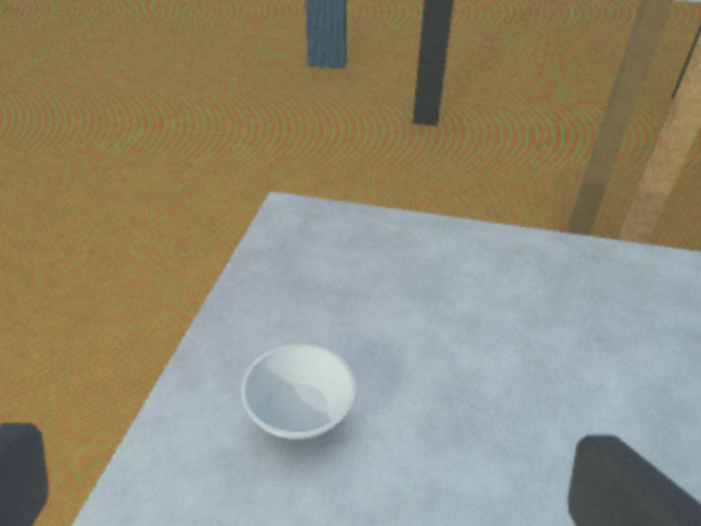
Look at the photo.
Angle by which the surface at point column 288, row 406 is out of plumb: 90°
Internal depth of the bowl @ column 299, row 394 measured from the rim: 3.3 centimeters
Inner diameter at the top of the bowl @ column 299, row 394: 10.7 centimeters
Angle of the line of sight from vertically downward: 50°
